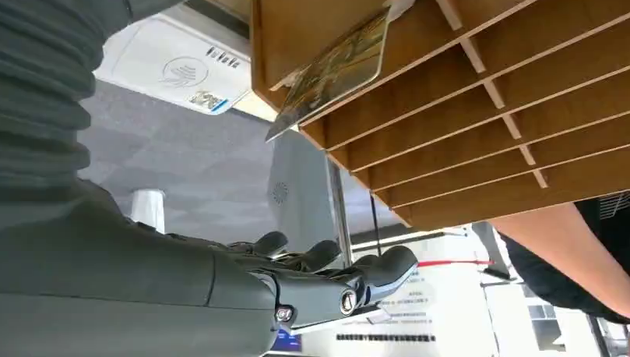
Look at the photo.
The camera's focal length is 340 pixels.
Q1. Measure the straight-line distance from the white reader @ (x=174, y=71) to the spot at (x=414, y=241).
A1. Just about 497.3 cm.

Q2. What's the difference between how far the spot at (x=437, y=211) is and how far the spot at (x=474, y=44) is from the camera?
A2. Roughly 10.9 cm.

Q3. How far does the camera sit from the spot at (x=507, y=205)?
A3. I'd estimate 22.6 cm.

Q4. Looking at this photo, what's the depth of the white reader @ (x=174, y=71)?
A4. Depth: 22.5 cm.

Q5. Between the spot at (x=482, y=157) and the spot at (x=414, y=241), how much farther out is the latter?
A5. The spot at (x=414, y=241) sits 466.1 cm further back.

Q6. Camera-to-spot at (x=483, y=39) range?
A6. Close to 15.1 cm.

